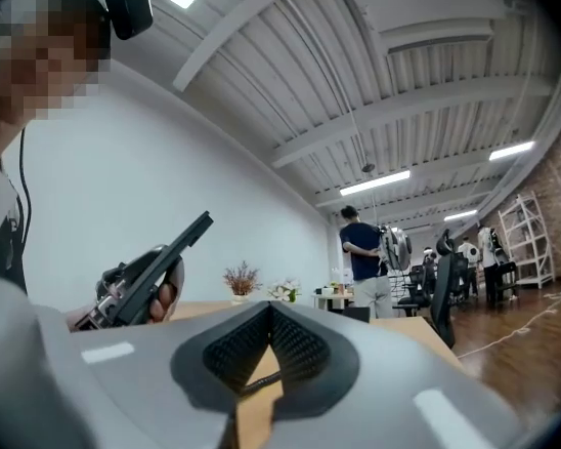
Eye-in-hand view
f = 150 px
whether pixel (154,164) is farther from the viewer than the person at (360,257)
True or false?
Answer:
false
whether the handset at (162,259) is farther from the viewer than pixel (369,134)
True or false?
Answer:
false
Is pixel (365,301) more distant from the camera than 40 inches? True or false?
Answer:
true
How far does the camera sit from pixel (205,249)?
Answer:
134.2 centimeters or so.
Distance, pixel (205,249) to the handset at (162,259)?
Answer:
Roughly 133.4 centimeters.
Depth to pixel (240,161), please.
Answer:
192.2 centimeters from the camera.
